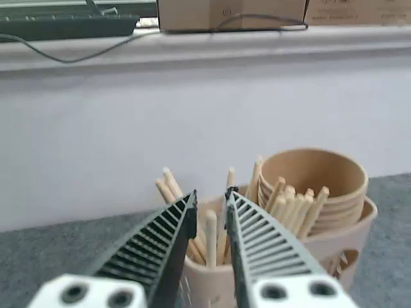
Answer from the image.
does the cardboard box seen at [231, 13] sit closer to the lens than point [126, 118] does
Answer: yes
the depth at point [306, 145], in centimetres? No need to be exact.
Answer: Somewhere near 48 centimetres.
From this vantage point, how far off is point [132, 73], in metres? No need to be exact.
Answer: About 0.37 metres from the camera.
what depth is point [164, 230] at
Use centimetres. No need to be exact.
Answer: The depth is 11 centimetres.
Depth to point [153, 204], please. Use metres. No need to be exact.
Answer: 0.47 metres.
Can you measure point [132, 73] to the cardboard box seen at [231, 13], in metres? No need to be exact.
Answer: About 0.14 metres apart.
